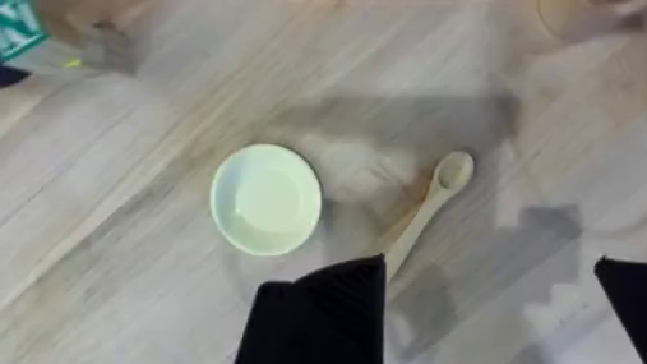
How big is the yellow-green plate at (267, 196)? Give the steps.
Actual size ≈ 7.9 cm
Edges: (266, 144), (266, 254)
Apparent size = 254 − 144 = 110 px
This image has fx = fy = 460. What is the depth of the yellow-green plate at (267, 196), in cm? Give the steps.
Depth = focal length × actual size ÷ apparent size = 460 × 7.9 ÷ 110 = 33.0 cm
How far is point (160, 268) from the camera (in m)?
0.352
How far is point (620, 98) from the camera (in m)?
0.330
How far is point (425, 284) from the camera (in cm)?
35.1
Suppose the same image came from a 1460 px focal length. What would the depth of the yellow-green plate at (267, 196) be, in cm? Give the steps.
Depth = focal length × actual size ÷ apparent size = 1460 × 7.9 ÷ 110 = 104.9 cm
